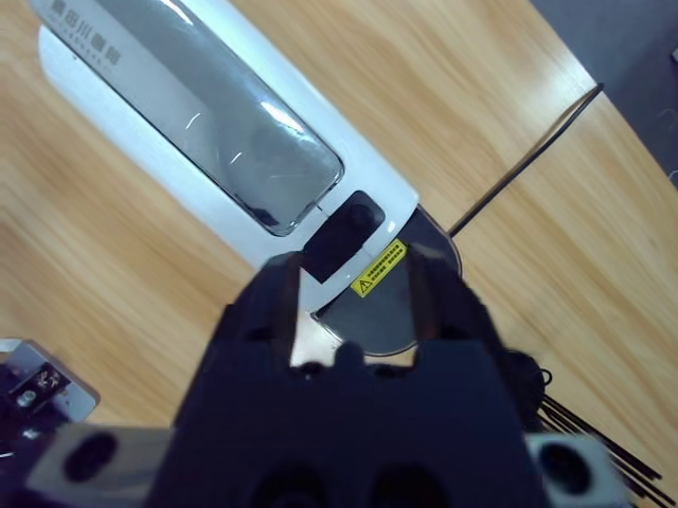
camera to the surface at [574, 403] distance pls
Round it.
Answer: I'd say 0.43 m.
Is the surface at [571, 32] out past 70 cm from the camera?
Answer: Yes
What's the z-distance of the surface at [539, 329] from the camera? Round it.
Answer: 0.41 m or so.
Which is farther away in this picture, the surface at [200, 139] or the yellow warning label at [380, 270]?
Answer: It would be the yellow warning label at [380, 270].
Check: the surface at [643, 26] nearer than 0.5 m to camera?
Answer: No
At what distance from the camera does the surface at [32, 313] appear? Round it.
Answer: Roughly 0.35 m from the viewpoint.
